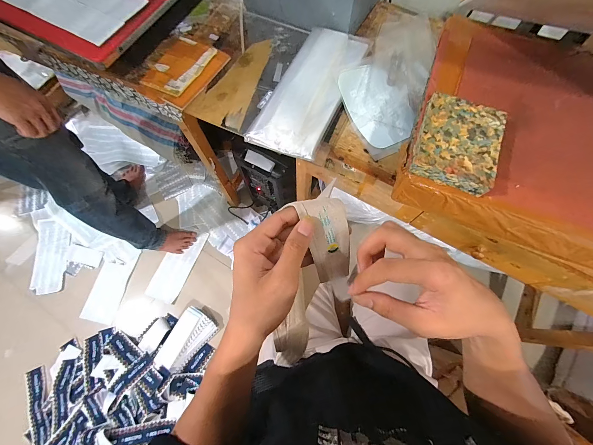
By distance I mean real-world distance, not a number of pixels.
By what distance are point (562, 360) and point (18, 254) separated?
247.6 cm

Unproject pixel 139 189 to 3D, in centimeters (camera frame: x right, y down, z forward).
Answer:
(-82.2, -17.1, 136.5)

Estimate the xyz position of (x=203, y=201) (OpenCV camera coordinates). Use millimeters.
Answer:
(-483, -111, 1350)

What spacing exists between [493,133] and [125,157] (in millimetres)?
1652

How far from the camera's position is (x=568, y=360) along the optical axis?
40.00 inches

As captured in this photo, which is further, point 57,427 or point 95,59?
point 57,427

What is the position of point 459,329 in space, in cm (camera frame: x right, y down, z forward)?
(14.4, 9.5, 23.1)

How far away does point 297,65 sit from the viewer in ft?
2.005

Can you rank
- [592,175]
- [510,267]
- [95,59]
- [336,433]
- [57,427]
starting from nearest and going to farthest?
[336,433], [592,175], [95,59], [510,267], [57,427]

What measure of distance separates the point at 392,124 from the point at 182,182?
45.63 inches

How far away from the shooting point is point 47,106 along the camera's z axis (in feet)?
1.921

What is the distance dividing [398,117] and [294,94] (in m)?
0.237

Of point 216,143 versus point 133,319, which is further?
point 216,143

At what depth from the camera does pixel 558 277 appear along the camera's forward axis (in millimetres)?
529

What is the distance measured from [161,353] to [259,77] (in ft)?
3.610

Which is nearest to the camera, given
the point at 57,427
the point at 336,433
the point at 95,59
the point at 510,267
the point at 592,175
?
the point at 336,433

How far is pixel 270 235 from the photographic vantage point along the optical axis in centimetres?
24.2

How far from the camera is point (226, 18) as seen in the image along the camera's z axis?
0.700m

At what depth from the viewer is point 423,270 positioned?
8.41 inches

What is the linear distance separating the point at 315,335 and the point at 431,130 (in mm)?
441

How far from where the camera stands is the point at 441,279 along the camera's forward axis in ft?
0.691

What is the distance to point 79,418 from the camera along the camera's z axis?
3.380ft

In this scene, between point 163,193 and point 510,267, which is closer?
point 510,267
